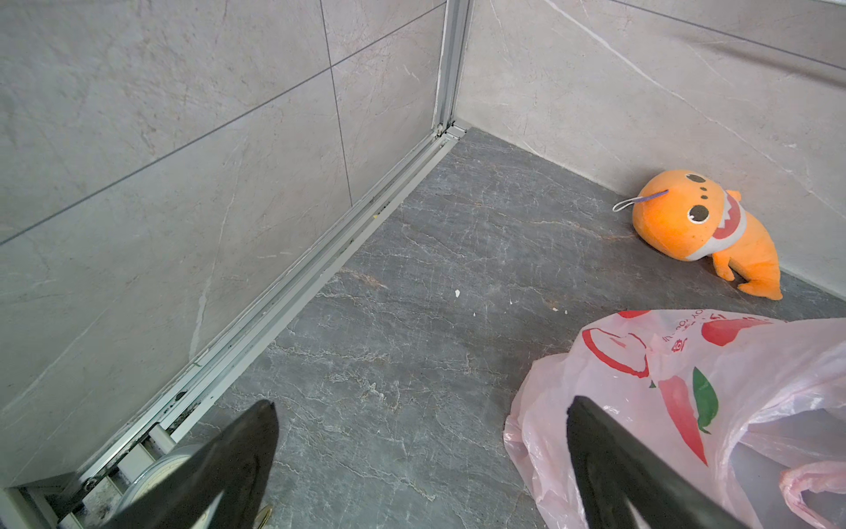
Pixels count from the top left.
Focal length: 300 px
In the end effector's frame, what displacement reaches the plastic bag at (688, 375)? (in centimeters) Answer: It's 18.8 cm right, 7.7 cm down and 8.7 cm forward.
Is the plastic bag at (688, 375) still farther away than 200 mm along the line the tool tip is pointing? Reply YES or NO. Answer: NO
